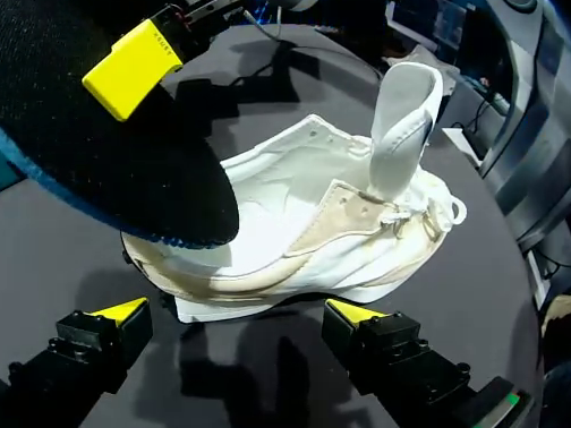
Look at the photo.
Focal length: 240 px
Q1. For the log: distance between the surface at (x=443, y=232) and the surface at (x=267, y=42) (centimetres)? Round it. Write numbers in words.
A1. Sixty-three centimetres.

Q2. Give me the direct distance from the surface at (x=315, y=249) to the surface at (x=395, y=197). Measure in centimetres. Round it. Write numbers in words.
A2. Six centimetres.

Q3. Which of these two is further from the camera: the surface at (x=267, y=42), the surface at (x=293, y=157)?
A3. The surface at (x=267, y=42).

